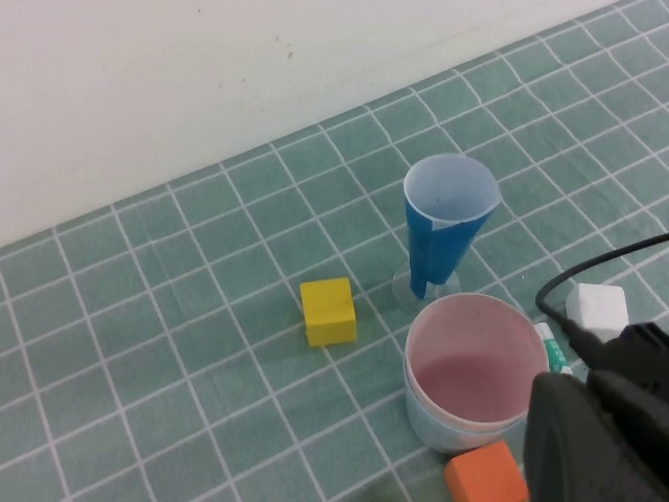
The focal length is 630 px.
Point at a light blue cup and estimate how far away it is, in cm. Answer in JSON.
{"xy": [438, 427], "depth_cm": 36.2}
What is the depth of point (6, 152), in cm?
46.3
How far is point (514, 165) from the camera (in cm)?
57.1
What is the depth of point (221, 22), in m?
0.468
